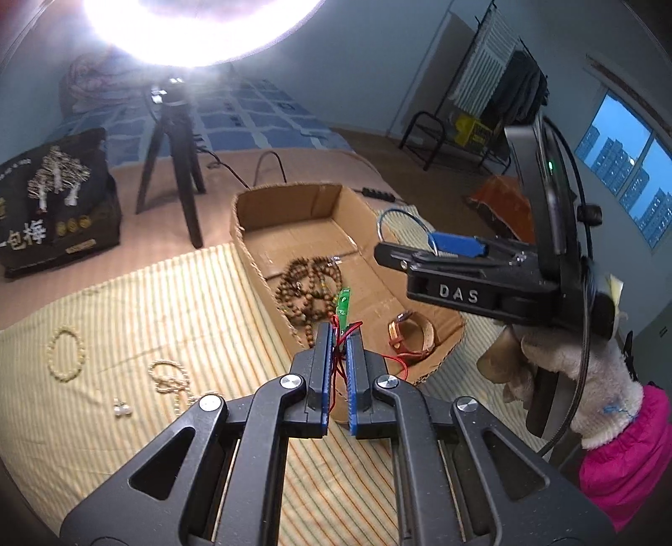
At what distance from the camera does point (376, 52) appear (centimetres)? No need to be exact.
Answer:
132 centimetres.
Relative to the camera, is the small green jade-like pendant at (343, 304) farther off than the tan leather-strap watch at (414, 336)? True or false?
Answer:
False.
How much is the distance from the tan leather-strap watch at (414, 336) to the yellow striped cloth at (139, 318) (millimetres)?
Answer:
303 millimetres.
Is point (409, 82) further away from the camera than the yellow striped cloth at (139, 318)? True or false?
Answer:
True.
